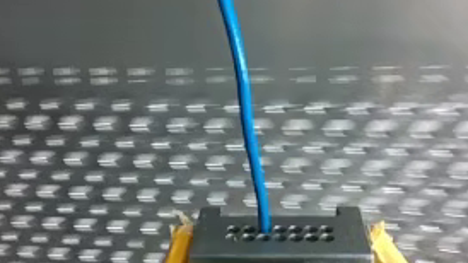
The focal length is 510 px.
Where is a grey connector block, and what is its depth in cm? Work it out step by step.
Location: (301, 262)
Endpoints: (190, 251), (371, 251)
Span in pixels = 371 - 190 = 181 px
Real span ~ 4.0 cm
Distance = focal length * real span / span in pixels = 510 * 4.0 / 181 = 11.3 cm
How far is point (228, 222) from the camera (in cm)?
12.3
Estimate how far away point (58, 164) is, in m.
0.282
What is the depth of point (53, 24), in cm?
25.3
